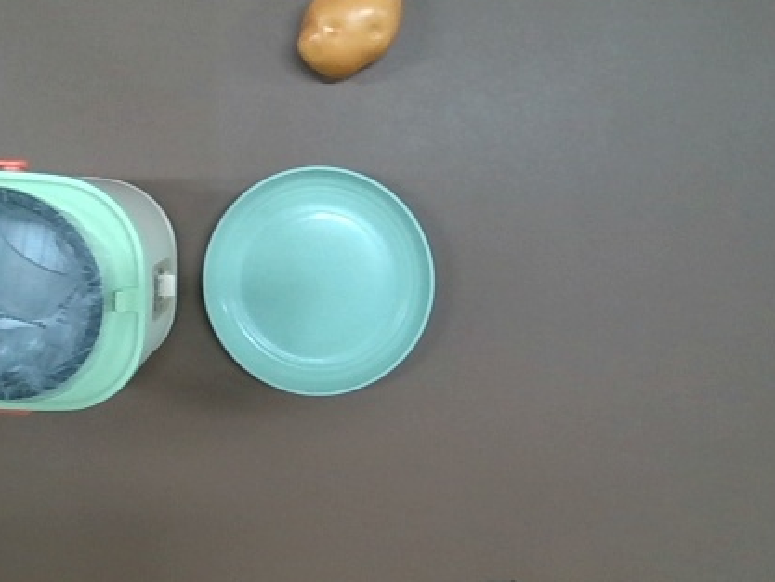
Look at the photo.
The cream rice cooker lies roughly 0.36m from the fingertips.
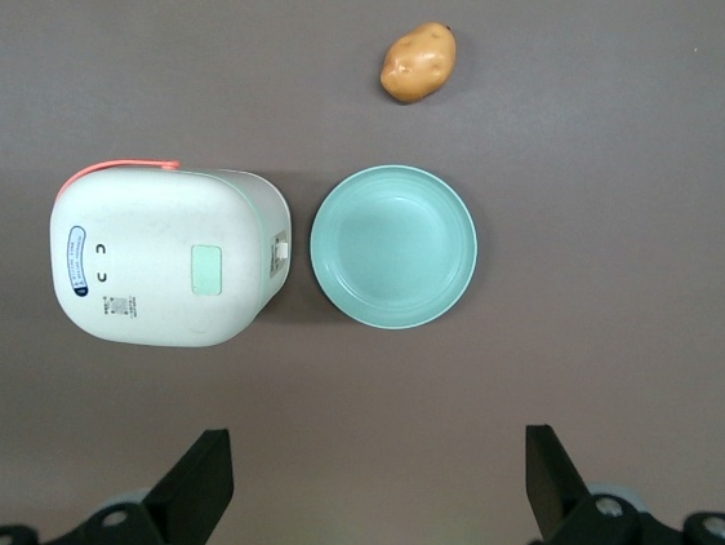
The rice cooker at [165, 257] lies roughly 0.35m from the fingertips.
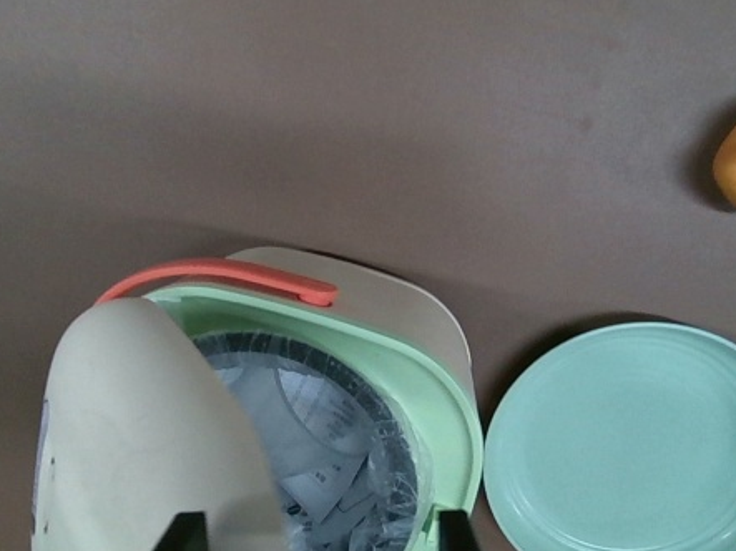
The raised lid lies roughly 0.05m from the fingertips.
